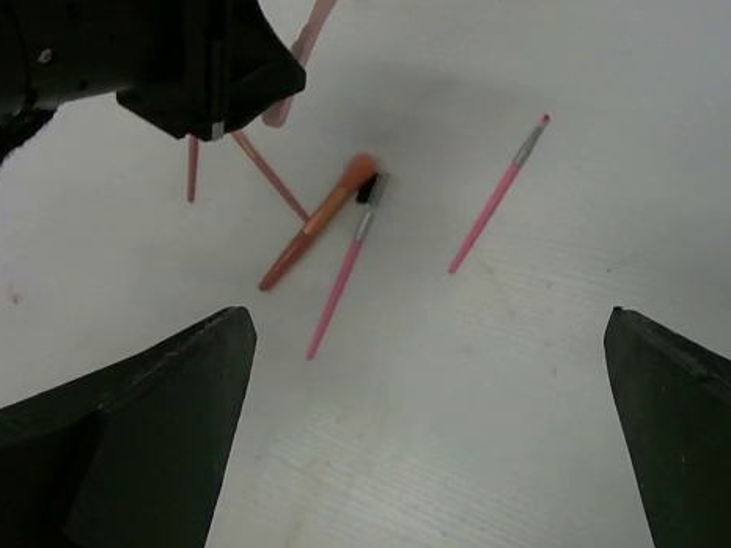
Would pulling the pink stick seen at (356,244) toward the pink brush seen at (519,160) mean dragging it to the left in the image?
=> no
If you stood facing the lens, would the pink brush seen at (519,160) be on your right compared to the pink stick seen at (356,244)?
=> no
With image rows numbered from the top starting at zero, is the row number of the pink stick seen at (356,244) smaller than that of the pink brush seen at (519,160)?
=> no
